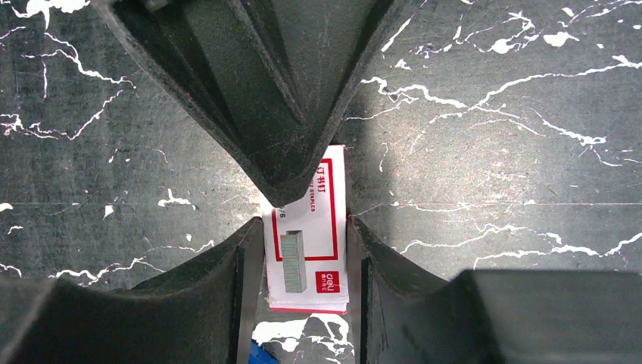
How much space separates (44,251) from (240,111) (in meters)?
0.155

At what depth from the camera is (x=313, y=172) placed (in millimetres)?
110

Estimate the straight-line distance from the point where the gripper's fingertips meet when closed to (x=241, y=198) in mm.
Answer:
33

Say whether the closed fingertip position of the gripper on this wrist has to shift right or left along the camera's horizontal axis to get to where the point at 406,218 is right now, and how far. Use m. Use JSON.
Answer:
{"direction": "right", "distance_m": 0.047}

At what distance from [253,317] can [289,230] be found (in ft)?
0.122

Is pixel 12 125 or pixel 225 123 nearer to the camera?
pixel 225 123

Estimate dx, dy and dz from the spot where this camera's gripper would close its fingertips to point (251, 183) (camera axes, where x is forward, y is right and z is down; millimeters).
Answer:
(5, -25, -19)

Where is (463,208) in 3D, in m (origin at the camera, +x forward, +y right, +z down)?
(0.148, 0.064, 0.010)

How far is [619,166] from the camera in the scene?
141 millimetres

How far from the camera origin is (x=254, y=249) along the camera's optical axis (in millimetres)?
119

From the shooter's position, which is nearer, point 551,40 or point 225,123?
point 225,123

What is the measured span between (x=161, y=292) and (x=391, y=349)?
4.6 centimetres

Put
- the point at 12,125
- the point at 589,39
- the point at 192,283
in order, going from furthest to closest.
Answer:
the point at 12,125 → the point at 589,39 → the point at 192,283

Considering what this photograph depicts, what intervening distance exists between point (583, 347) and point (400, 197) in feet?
0.399

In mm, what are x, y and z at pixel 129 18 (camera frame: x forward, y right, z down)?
(64, -38, -33)

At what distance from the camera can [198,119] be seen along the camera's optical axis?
85mm

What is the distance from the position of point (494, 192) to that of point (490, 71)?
0.052 metres

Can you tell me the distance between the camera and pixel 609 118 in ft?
0.453

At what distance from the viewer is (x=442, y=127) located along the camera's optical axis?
144mm

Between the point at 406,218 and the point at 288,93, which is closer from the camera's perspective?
the point at 288,93

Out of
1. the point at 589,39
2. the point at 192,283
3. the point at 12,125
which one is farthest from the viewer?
the point at 12,125

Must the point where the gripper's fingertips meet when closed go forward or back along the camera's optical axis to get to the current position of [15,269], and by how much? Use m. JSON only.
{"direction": "forward", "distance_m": 0.022}

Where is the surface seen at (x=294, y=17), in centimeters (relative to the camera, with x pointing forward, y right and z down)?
(7.7, -0.6, -4.0)

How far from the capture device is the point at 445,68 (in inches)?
5.53

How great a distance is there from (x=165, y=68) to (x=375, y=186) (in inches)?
4.01

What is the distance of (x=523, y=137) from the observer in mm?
142

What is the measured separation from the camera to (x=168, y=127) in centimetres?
15.4
